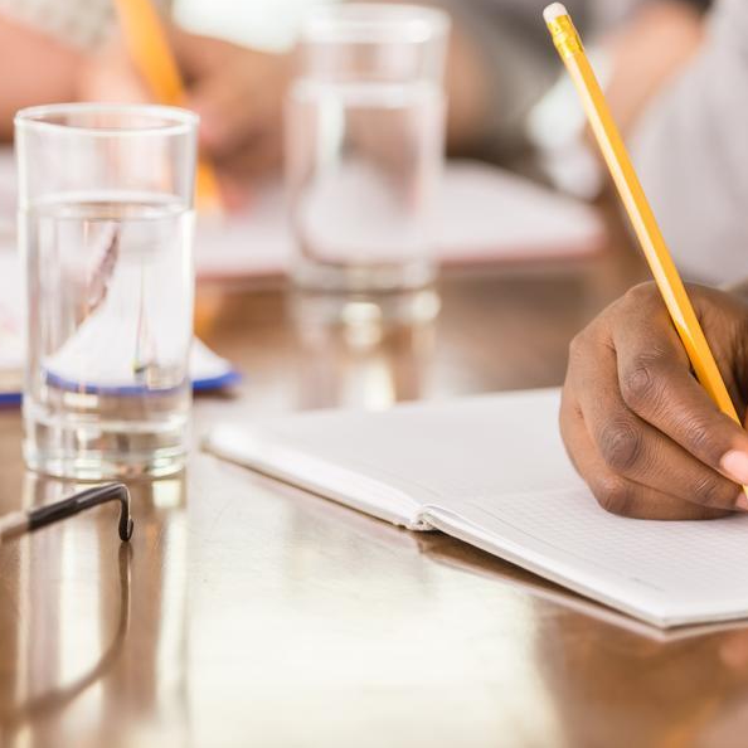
which one closer to camera, the point at <723, 131> or the point at <514, 597>?
the point at <514, 597>
Estimate how far the glass of water @ <106, 286> lies from the yellow pencil @ <649, 236> in the physical scene.
0.177 m
Could you estimate how far the point at <328, 535> is from the camera?
0.857 m
